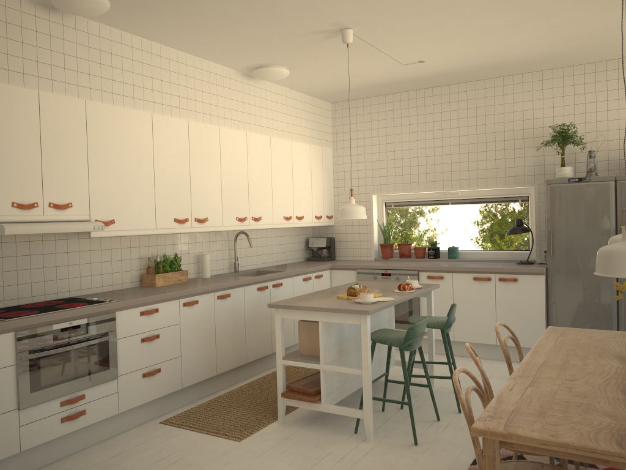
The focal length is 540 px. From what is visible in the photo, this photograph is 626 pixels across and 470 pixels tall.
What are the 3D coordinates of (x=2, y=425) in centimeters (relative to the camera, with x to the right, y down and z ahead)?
(-173, 108, 302)

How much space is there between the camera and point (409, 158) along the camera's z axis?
20.6ft

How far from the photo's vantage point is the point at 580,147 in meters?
5.38

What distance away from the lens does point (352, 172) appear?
6.68 metres

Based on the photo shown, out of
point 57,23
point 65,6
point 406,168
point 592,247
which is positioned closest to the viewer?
point 65,6

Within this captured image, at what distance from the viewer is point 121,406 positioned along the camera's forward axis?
146 inches

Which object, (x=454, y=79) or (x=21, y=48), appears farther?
(x=454, y=79)

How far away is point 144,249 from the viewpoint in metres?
4.62

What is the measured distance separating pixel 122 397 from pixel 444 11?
3515mm

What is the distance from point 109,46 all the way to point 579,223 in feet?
13.9

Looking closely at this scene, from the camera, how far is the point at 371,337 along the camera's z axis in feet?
12.0

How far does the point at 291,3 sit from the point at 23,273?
258 cm

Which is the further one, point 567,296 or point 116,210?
point 567,296

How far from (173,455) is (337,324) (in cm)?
137

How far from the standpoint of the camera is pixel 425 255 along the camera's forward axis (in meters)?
6.30

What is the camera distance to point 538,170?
18.3 feet

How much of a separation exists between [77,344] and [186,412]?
1.14 m

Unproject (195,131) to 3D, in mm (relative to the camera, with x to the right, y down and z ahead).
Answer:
(-1019, -863, 4693)

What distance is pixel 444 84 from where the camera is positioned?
5.99m

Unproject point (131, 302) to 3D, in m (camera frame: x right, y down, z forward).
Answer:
(-1.26, 0.50, 3.76)

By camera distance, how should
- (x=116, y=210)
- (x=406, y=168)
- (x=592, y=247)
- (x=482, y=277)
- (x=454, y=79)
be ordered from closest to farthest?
1. (x=116, y=210)
2. (x=592, y=247)
3. (x=482, y=277)
4. (x=454, y=79)
5. (x=406, y=168)

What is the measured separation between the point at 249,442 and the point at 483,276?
2917 millimetres

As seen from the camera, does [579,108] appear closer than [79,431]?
No
